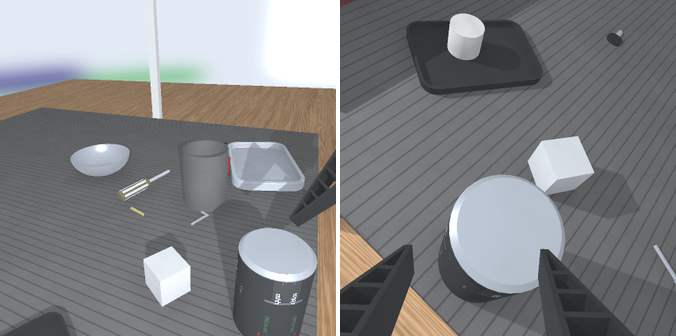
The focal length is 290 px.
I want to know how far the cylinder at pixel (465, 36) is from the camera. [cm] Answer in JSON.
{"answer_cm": 34.7}

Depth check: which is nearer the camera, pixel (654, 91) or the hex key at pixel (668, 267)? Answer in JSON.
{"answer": "hex key at pixel (668, 267)"}

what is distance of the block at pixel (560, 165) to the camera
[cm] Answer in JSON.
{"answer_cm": 29.2}

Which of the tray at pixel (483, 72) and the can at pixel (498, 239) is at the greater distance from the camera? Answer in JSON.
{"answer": "tray"}

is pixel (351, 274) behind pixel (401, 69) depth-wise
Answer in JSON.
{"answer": true}

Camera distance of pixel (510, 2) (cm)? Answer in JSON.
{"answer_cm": 46.4}

